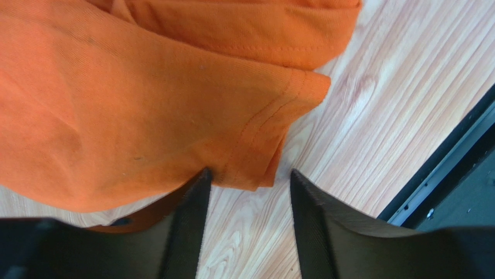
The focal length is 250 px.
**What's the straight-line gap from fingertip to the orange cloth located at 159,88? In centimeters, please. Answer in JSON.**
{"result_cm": 6.9}

